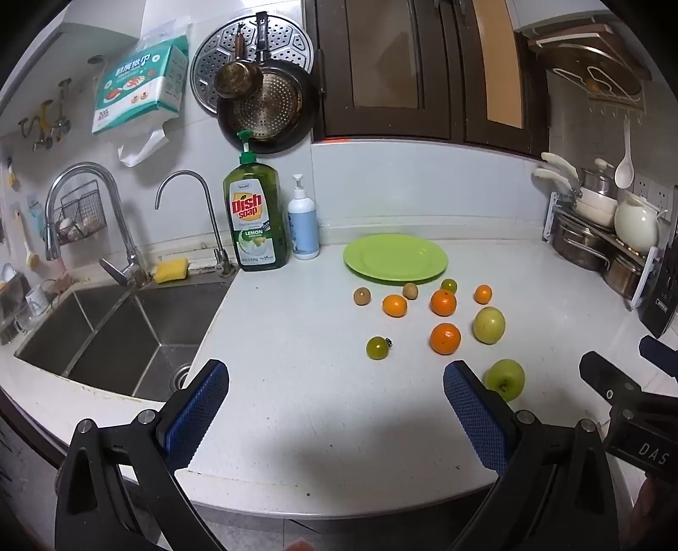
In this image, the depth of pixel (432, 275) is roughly 452 millimeters.
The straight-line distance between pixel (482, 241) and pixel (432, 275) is 310 millimeters.
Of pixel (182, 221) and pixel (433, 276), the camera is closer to pixel (433, 276).
